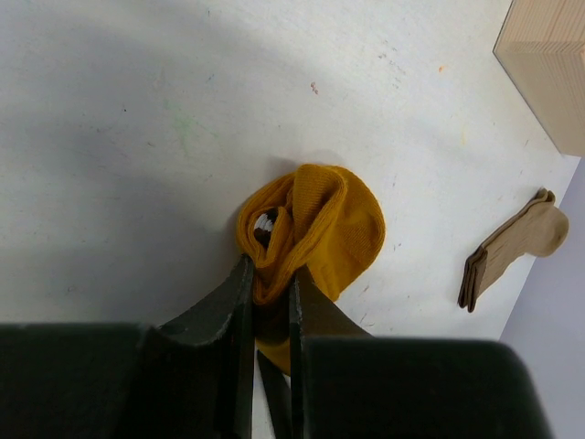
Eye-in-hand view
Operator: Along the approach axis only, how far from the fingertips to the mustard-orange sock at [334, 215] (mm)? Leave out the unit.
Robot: 10
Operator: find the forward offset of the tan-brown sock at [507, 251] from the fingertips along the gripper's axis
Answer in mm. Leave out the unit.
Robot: 168
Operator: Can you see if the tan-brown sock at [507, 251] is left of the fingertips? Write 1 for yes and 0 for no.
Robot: 0
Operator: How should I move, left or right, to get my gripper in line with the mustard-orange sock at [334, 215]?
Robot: right
